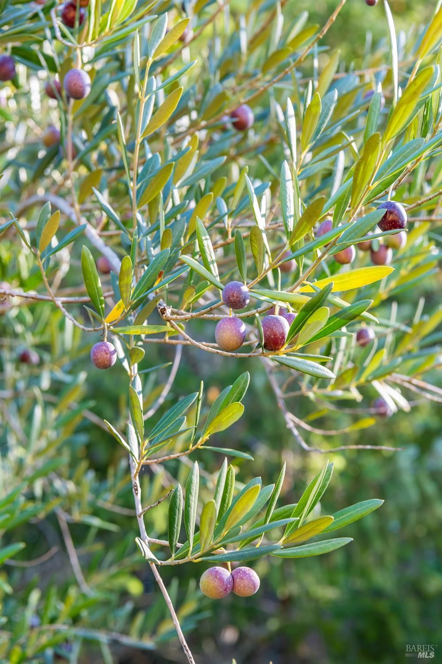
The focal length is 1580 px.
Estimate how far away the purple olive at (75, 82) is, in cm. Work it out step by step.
Edges: (77, 68), (77, 100)
Physical size ≈ 2.2 cm
Apparent size = 100 − 68 = 32 px
Depth = focal length × physical size / apparent size = 1580 × 2.2 / 32 = 108.6 cm
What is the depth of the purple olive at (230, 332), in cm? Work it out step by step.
Edges: (230, 316), (230, 352)
Physical size ≈ 2.1 cm
Apparent size = 352 − 316 = 36 px
Depth = focal length × physical size / apparent size = 1580 × 2.1 / 36 = 92.2 cm
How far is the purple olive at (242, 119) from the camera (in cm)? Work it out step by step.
Edges: (242, 104), (242, 131)
Physical size ≈ 2.2 cm
Apparent size = 131 − 104 = 27 px
Depth = focal length × physical size / apparent size = 1580 × 2.2 / 27 = 128.7 cm
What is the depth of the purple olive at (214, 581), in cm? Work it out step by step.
Edges: (199, 583), (233, 583)
Physical size ≈ 2.0 cm
Apparent size = 233 − 199 = 34 px
Depth = focal length × physical size / apparent size = 1580 × 2.0 / 34 = 92.9 cm
